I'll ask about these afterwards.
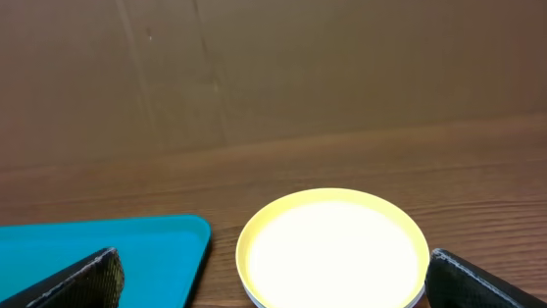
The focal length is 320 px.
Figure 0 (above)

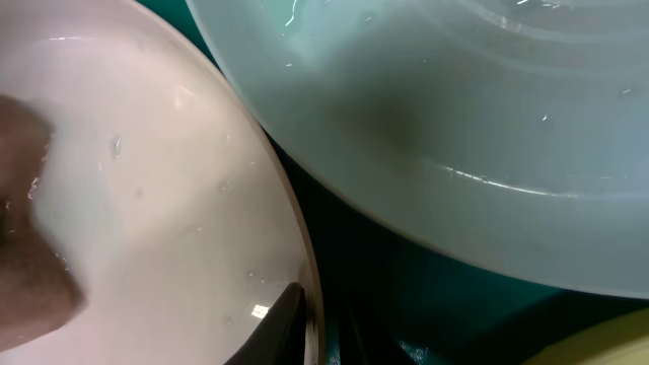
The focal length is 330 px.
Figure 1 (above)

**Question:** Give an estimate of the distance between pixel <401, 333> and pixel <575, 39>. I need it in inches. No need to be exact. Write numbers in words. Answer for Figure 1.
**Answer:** four inches

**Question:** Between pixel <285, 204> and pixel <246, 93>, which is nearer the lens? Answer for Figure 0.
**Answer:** pixel <285, 204>

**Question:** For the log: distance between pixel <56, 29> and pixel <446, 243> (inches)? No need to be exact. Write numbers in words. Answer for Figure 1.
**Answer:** six inches

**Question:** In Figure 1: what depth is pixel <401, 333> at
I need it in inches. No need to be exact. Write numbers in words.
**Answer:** four inches

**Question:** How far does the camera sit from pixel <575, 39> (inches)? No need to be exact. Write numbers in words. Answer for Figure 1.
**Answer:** three inches

